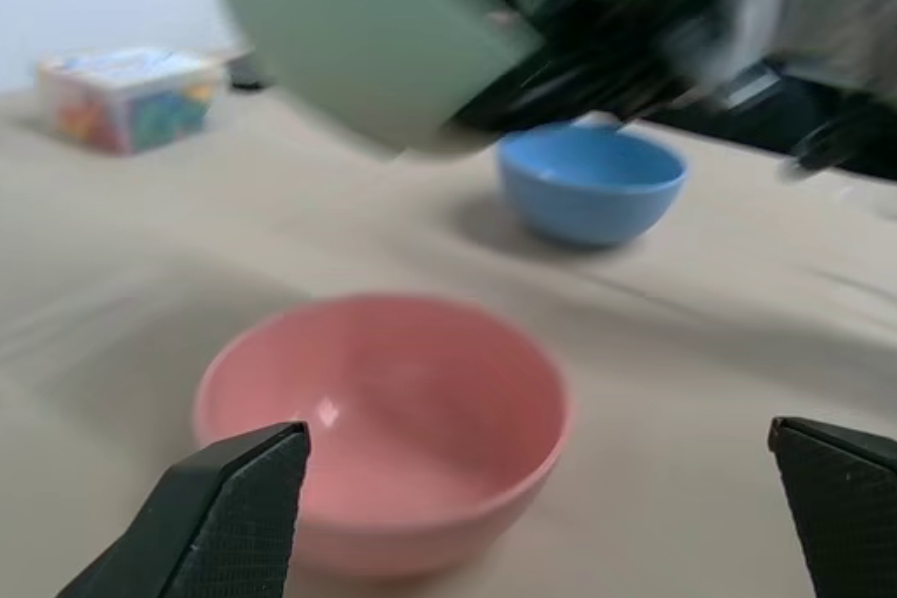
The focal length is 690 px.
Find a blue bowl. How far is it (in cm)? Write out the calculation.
Location: (619, 197)
Endpoints: (504, 186), (680, 186)
Size in pixels = 680 - 504 = 176 px
True size ~ 11.6 cm
Depth = focal length * true size / size in pixels = 690 * 11.6 / 176 = 45.5 cm
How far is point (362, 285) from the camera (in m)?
0.41
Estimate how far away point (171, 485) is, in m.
0.07
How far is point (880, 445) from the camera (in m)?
0.08
